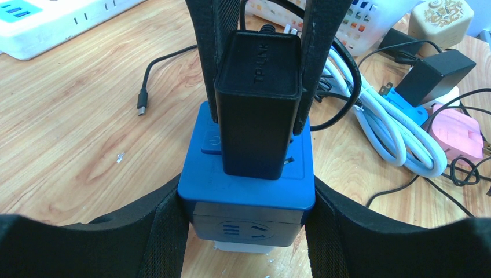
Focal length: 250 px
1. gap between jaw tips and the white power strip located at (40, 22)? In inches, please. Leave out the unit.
10.1
